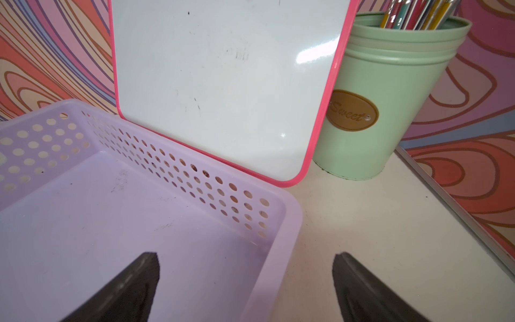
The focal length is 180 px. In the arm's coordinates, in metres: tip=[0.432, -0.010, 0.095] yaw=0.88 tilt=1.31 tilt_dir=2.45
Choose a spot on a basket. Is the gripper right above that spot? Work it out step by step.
Basket: pixel (289, 222)
Going straight down, the gripper lands at: (250, 307)
Offset right in the picture ~ 0.026 m
Offset up in the picture ~ 0.027 m
Picture right, in the arm's axes = (cos(yaw), sin(yaw)) = (cos(0.88), sin(0.88)) = (0.637, 0.771)
Picture up, in the arm's axes = (-sin(yaw), cos(yaw)) = (-0.771, 0.637)
Move = offset right * picture right + offset up * picture up = 0.026 * (0.637, 0.771) + 0.027 * (-0.771, 0.637) = (-0.004, 0.037) m
New position = tip + move = (0.432, -0.010) + (-0.004, 0.037) = (0.428, 0.027) m
Distance to move = sqrt((-0.004)**2 + 0.037**2) = 0.037 m
Lined up (within 0.02 m)? 0.037 >= 0.02, so no
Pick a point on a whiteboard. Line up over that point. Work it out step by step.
Whiteboard: pixel (222, 83)
Going straight down, the gripper lands at: (250, 307)
Offset right in the picture ~ -0.028 m
Offset up in the picture ~ 0.145 m
Picture right, in the arm's axes = (cos(yaw), sin(yaw)) = (cos(0.88), sin(0.88)) = (0.637, 0.771)
Picture up, in the arm's axes = (-sin(yaw), cos(yaw)) = (-0.771, 0.637)
Move = offset right * picture right + offset up * picture up = -0.028 * (0.637, 0.771) + 0.145 * (-0.771, 0.637) = (-0.130, 0.071) m
New position = tip + move = (0.432, -0.010) + (-0.130, 0.071) = (0.302, 0.061) m
Distance to move = sqrt((-0.130)**2 + 0.071**2) = 0.148 m
Lined up before the move (within 0.02 m)? 0.148 >= 0.02, so no
